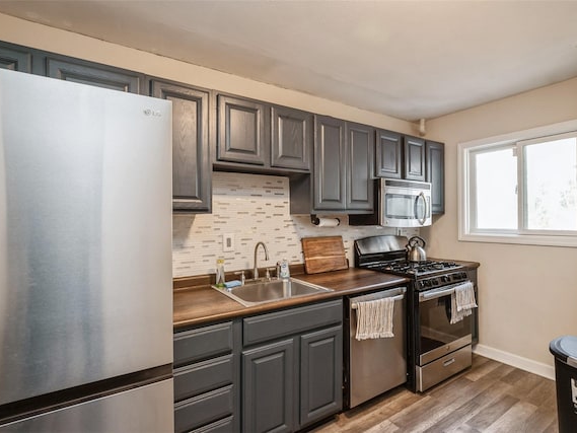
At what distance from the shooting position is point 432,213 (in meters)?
3.20

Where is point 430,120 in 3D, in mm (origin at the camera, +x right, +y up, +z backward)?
(1548, 1055, -3423)

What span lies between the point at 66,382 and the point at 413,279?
2.17 metres

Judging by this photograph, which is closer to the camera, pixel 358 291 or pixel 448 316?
pixel 358 291

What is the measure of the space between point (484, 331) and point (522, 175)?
1.48 meters

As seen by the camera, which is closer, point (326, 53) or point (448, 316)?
point (326, 53)

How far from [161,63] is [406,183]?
2174 mm

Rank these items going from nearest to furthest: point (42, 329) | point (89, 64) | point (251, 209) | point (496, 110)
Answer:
point (42, 329) < point (89, 64) < point (251, 209) < point (496, 110)

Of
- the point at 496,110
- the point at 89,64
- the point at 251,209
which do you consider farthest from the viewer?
the point at 496,110

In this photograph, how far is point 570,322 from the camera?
2.48 meters

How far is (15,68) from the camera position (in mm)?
1311

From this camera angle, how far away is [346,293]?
201cm

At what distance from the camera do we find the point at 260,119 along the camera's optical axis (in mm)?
2000

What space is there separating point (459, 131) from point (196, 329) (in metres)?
3.10

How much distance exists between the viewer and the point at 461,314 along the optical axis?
2.64 meters

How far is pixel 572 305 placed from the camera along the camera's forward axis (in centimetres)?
247

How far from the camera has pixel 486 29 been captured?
1780mm

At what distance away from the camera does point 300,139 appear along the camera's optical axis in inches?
86.5

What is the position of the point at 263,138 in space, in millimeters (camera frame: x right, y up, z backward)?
(-170, 514, -2016)

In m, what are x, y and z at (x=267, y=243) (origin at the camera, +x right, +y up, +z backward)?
(-0.17, -0.22, -2.42)

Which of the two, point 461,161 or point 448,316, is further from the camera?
point 461,161

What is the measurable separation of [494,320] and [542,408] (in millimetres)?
842

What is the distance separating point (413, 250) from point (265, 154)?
1854 mm
